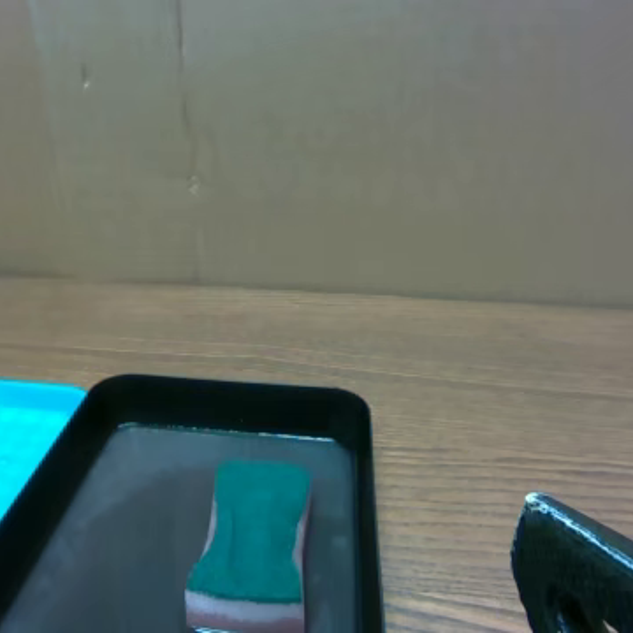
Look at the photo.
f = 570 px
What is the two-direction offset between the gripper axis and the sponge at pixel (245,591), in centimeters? Right by 0.3 cm / down by 15.0 cm
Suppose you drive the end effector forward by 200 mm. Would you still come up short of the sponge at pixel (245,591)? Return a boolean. False
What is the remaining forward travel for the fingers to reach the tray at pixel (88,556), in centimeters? 15.4 cm
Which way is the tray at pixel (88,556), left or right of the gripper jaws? Left
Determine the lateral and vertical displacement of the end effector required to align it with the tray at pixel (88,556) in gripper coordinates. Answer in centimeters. Left by 8.2 cm / down by 17.7 cm
